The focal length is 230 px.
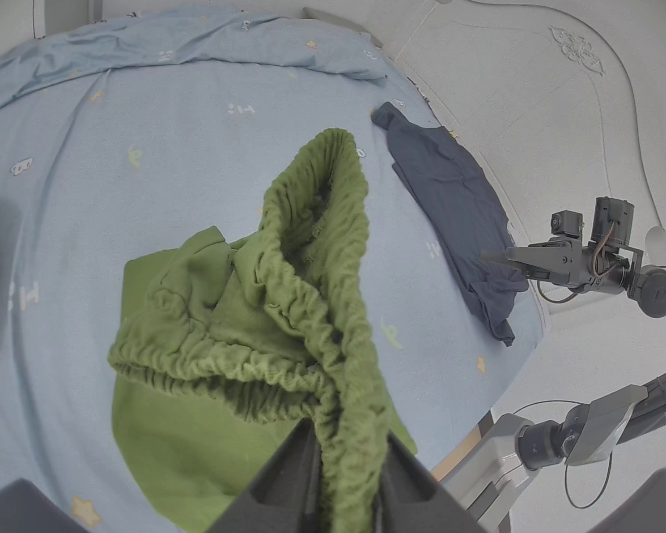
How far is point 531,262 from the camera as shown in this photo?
0.642 feet

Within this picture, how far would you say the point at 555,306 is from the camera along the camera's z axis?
0.547 metres

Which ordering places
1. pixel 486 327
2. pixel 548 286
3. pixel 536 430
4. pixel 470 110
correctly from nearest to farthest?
pixel 536 430 < pixel 486 327 < pixel 548 286 < pixel 470 110

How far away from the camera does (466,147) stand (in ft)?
2.437

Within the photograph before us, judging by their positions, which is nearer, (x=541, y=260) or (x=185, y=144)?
(x=541, y=260)

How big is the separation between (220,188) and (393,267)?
279mm

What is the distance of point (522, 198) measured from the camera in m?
0.612

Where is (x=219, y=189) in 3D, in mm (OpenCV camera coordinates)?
(-152, -106, 293)

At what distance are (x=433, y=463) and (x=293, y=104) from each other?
0.692 m

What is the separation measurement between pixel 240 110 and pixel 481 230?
607 millimetres

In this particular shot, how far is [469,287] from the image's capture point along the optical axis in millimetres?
410

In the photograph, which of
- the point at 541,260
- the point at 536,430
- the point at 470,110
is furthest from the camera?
the point at 470,110

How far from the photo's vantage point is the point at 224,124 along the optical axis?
0.344 meters

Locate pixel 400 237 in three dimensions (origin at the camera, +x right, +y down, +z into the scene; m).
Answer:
(0.117, -0.051, 0.395)

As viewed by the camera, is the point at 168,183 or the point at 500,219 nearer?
the point at 168,183

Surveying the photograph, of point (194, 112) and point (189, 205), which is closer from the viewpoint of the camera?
point (189, 205)

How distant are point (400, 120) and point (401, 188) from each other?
0.212 meters

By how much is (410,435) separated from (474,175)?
0.745 meters

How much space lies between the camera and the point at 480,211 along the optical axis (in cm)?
59.1

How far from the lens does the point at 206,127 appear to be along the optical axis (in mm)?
327

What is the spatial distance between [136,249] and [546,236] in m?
0.954

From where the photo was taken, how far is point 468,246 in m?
0.469

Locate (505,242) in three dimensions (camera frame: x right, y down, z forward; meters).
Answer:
(0.507, -0.083, 0.587)
